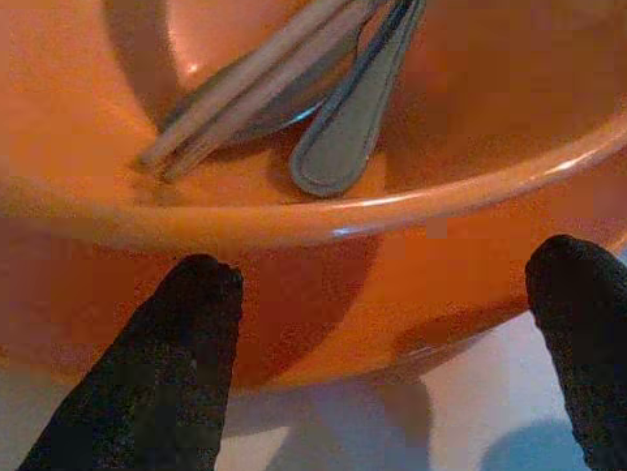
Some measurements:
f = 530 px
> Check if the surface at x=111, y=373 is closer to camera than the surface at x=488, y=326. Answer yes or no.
Yes
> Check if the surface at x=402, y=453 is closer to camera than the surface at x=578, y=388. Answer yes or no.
No
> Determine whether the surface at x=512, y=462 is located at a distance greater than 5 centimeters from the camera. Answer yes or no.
Yes
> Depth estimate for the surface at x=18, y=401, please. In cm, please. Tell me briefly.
The surface at x=18, y=401 has a depth from the camera of 11.5 centimeters.
